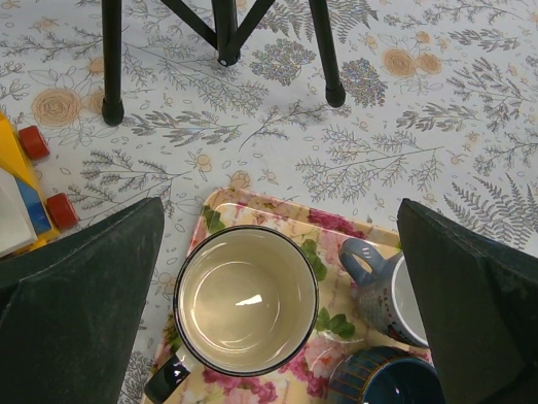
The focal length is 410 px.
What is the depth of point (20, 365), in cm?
7.0
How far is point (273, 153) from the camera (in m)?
0.39
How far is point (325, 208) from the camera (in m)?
0.38
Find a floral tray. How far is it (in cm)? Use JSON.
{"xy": [319, 231], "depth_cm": 36.4}
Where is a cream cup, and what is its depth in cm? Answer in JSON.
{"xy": [246, 290], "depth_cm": 32.9}
